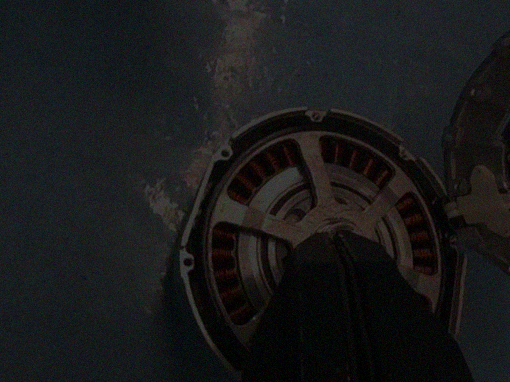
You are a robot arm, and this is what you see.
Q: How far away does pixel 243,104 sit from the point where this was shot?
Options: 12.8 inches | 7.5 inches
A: 7.5 inches
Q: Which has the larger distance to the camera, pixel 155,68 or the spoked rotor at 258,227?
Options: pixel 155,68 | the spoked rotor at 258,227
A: pixel 155,68
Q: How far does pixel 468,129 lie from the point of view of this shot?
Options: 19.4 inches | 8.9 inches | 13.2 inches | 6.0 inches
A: 6.0 inches
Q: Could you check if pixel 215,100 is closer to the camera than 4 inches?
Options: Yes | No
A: No
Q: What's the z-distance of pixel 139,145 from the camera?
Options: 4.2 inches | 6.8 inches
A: 6.8 inches
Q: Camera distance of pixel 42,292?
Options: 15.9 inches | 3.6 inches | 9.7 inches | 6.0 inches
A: 6.0 inches
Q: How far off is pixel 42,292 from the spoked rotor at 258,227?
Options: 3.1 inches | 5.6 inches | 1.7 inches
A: 3.1 inches
